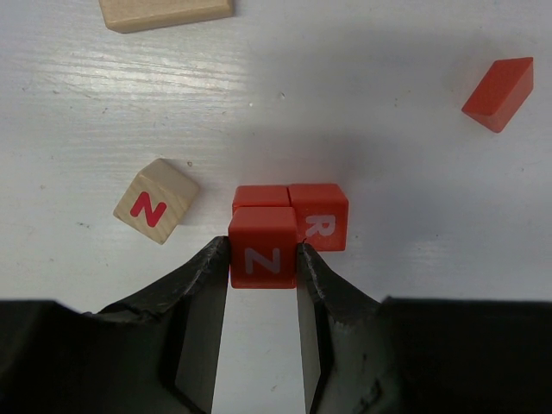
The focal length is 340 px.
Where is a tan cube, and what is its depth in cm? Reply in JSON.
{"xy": [153, 204], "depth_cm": 17.1}
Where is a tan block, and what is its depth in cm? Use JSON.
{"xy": [125, 16], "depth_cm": 15.4}
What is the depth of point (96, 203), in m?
0.20
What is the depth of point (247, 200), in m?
0.17
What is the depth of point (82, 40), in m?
0.17
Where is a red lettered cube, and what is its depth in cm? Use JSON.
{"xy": [261, 232], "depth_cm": 14.1}
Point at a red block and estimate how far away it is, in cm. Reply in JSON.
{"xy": [504, 88], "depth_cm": 16.3}
